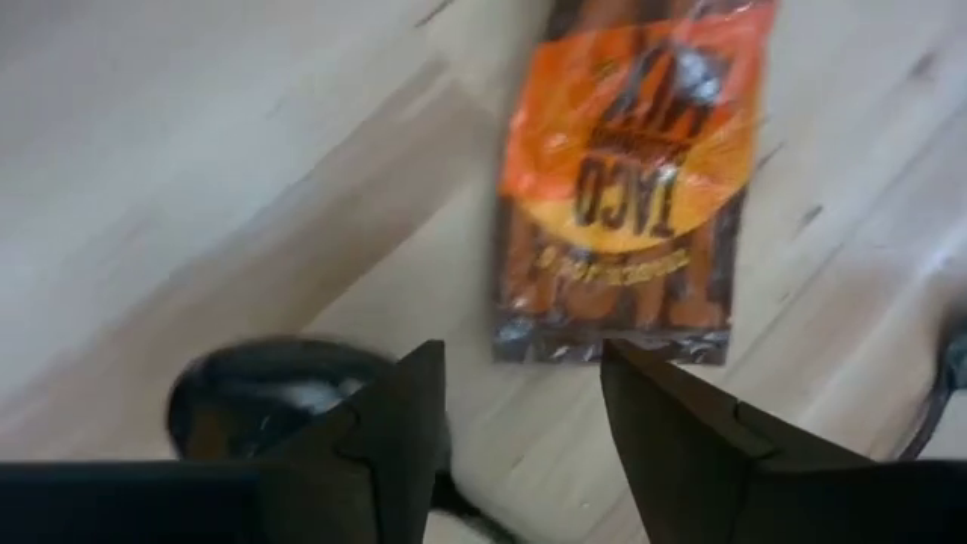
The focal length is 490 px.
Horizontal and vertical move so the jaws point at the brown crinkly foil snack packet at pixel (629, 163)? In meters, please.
0.029 metres to the right and 0.039 metres up.
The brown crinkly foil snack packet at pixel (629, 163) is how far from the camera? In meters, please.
0.134 metres.
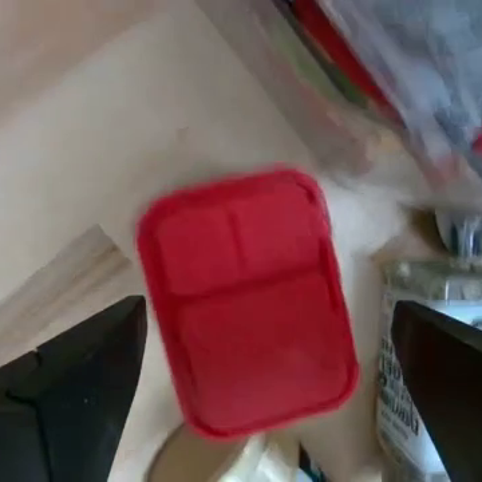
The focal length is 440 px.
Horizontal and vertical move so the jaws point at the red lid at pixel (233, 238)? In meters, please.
0.010 metres to the left and 0.020 metres up.
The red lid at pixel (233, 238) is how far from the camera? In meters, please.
0.106 metres.
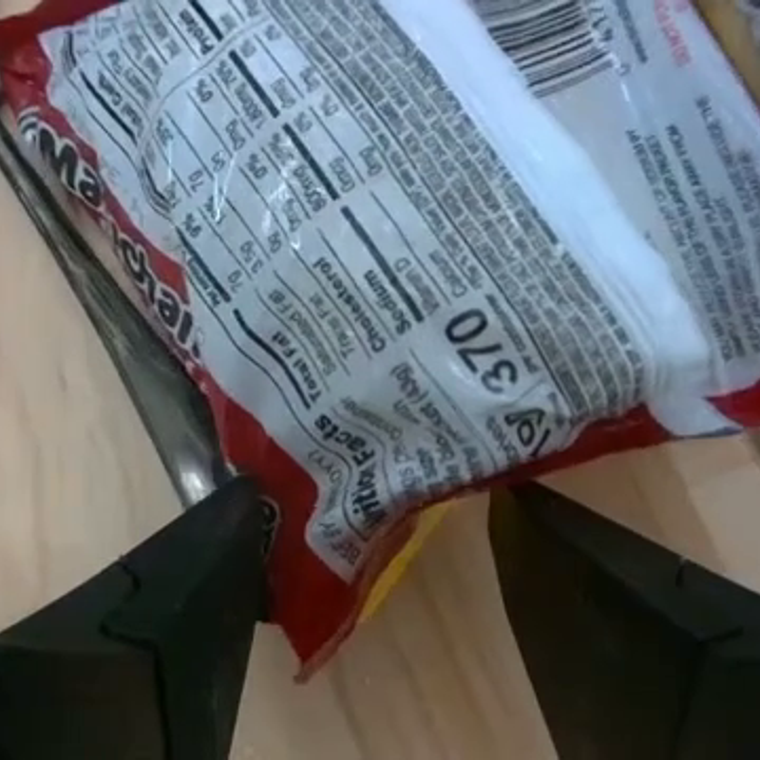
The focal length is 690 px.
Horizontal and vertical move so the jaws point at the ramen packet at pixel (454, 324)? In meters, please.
0.007 metres to the right and 0.033 metres up.
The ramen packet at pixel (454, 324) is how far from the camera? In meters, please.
0.088 metres.
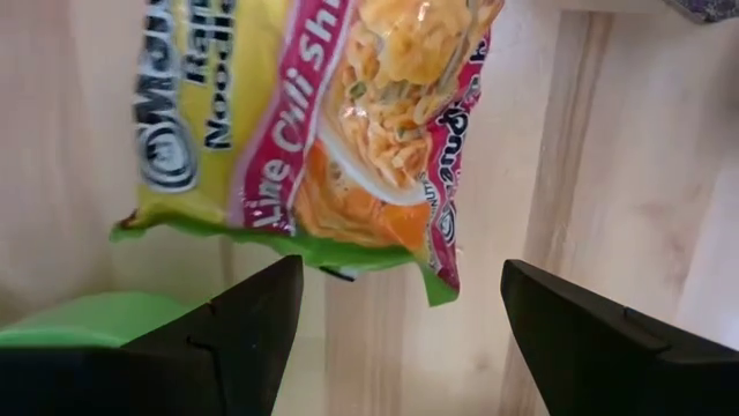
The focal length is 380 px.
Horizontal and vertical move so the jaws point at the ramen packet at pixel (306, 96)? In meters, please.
0.027 metres to the left and 0.049 metres up.
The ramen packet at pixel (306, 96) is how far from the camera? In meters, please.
0.099 metres.
